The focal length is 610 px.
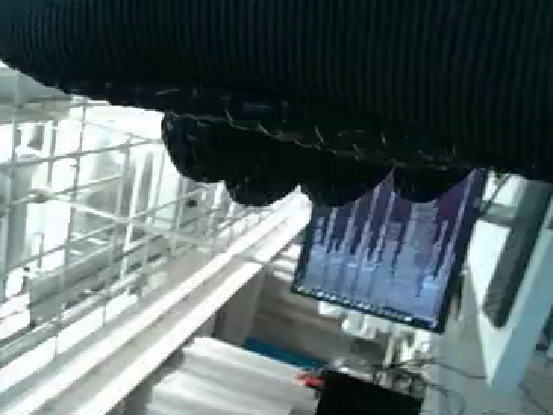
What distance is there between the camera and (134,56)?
0.231ft

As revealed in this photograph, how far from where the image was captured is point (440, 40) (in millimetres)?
58

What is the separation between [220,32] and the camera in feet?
0.21

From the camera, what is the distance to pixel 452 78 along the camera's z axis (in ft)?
0.19

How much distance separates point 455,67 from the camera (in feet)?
0.19

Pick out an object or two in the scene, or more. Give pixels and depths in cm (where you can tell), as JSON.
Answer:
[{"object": "glove", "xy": [414, 38], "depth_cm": 5.9}, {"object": "screen", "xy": [385, 256]}]

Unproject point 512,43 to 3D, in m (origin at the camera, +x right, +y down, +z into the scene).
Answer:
(0.021, -0.014, 0.056)

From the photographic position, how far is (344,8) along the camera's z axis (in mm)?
61

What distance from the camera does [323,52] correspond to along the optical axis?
2.46 inches

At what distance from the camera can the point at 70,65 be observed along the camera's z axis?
74 millimetres

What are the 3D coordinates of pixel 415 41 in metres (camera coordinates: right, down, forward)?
(0.013, -0.015, 0.059)
